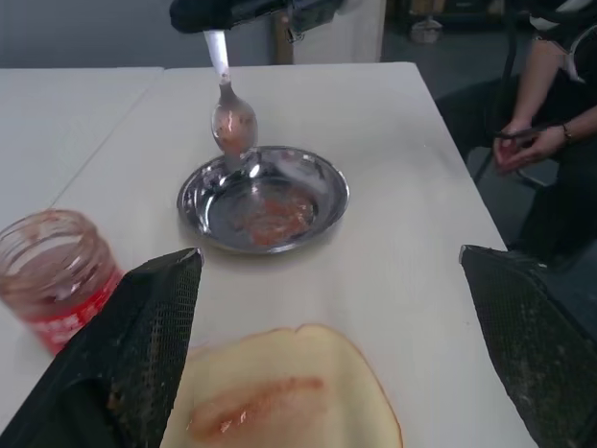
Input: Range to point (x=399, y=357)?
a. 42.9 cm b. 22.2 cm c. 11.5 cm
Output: b.
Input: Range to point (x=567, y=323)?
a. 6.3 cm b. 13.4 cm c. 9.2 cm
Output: a.
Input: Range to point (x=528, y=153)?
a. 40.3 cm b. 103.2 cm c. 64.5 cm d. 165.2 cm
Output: b.
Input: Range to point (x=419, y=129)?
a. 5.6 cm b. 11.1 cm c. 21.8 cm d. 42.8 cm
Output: d.
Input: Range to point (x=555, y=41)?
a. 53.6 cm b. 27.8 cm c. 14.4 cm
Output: b.
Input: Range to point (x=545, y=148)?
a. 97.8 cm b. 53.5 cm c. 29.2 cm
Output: a.
